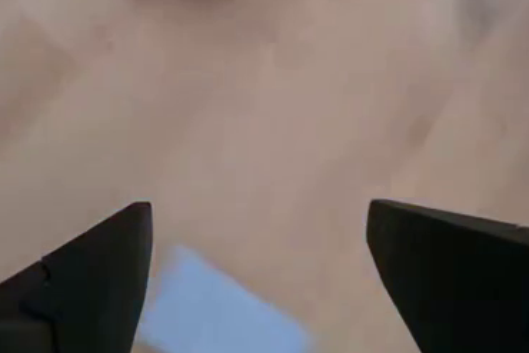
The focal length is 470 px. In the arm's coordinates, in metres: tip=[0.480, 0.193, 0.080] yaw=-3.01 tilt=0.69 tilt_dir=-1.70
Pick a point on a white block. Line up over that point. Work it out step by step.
White block: pixel (218, 332)
Going straight down, the gripper lands at: (203, 253)
Gap right in the image ~ 0.006 m
Gap up in the image ~ -0.030 m
Image right, in the arm's axes = (cos(yaw), sin(yaw)) = (cos(-3.01), sin(-3.01)) = (-0.991, -0.131)
Image up, in the arm's axes = (-sin(yaw), cos(yaw)) = (0.131, -0.991)
Move = gap right * image right + gap up * image up = 0.006 * (-0.991, -0.131) + (-0.030) * (0.131, -0.991) = (-0.010, 0.029) m
New position = tip + move = (0.480, 0.193) + (-0.010, 0.029) = (0.470, 0.222) m
Length of the move = sqrt((-0.010)**2 + 0.029**2) = 0.031 m
Already lined up (within 0.02 m)? 0.031 >= 0.02, so no
